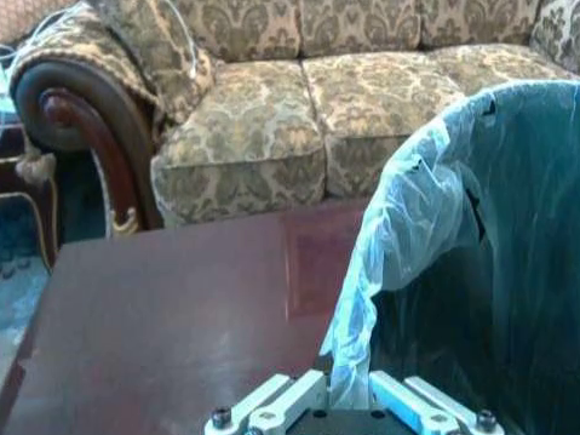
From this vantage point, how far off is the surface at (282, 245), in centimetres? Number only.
76.7
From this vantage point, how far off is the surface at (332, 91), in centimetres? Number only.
138.3
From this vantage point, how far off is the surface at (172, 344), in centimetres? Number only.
62.2
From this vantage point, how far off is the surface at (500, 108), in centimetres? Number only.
21.8
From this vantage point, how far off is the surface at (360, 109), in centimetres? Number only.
126.2
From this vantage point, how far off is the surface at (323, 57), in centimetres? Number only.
164.1
